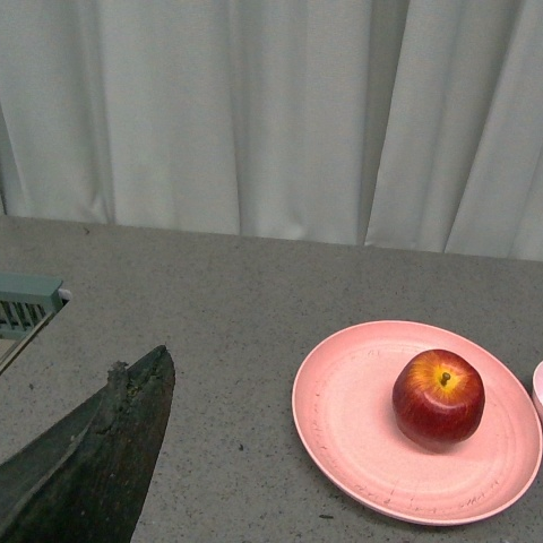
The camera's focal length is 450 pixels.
the apple at (437, 396) breadth - 2.9in
